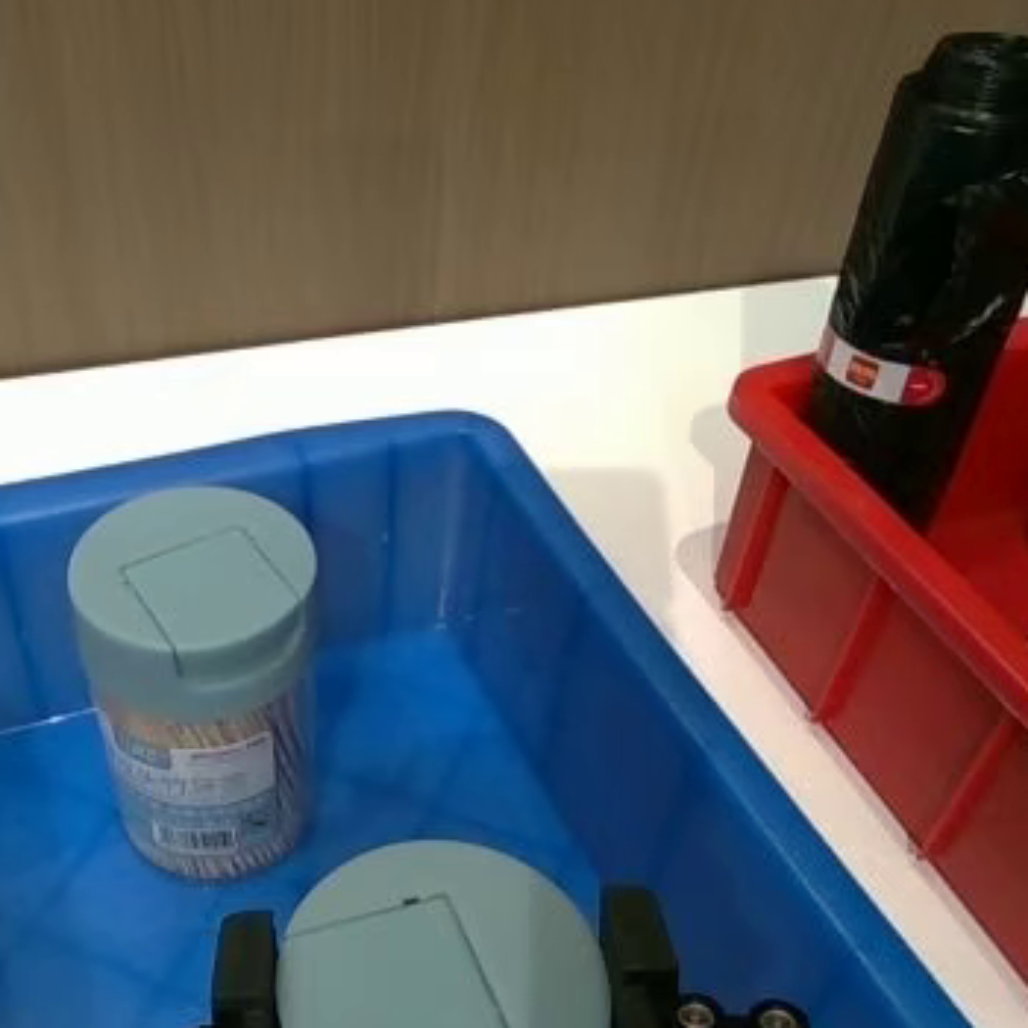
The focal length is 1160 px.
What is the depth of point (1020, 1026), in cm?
26.1
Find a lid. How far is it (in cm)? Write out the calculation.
Pixel: (195, 577)
Opposite edges: (74, 605), (309, 605)
Size in the image = 309 − 74 = 235 px
Physical size ≈ 4.4 cm
Depth = focal length × physical size / size in the image = 1160 × 4.4 / 235 = 21.7 cm
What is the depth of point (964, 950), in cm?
27.5
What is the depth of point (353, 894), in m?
0.182
